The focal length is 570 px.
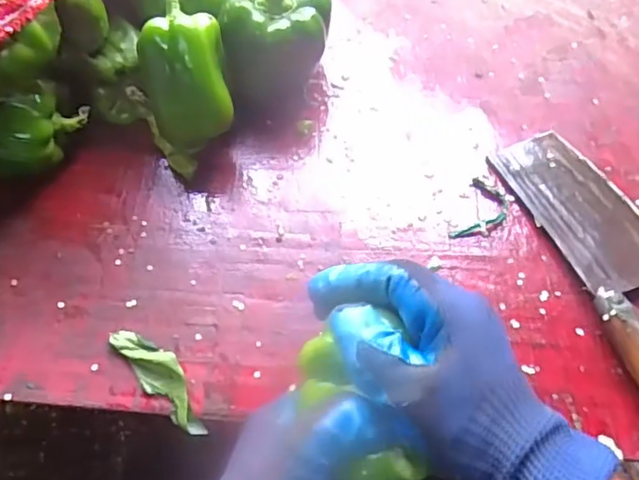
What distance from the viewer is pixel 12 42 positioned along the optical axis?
0.338 m

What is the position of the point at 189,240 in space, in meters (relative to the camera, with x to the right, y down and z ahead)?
(-0.104, 0.000, 0.456)

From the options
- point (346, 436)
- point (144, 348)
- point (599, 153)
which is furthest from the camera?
point (599, 153)

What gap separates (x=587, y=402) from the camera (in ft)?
1.336

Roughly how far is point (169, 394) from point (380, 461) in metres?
0.169

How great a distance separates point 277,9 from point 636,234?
1.101 ft

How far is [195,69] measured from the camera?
0.427 metres

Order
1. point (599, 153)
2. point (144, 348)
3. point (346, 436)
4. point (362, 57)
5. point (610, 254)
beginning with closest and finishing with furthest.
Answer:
point (346, 436) < point (144, 348) < point (610, 254) < point (599, 153) < point (362, 57)

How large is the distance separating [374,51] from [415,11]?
6.9 cm

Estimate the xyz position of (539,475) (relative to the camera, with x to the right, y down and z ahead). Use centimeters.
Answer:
(9.7, 10.4, 26.3)

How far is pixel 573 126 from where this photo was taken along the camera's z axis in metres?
0.514

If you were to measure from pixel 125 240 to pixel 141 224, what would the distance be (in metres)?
0.019

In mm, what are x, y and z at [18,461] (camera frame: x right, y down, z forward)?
(-371, 272, 704)

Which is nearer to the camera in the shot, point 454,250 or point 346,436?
point 346,436

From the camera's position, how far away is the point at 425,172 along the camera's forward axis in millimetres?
488

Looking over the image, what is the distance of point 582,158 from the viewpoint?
0.494 metres

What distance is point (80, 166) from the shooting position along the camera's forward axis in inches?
19.02

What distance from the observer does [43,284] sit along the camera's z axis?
439mm

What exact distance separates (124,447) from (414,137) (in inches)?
20.52

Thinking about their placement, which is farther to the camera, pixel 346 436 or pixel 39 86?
pixel 39 86

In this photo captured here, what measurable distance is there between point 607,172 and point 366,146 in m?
0.203

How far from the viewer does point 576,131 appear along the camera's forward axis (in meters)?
0.511
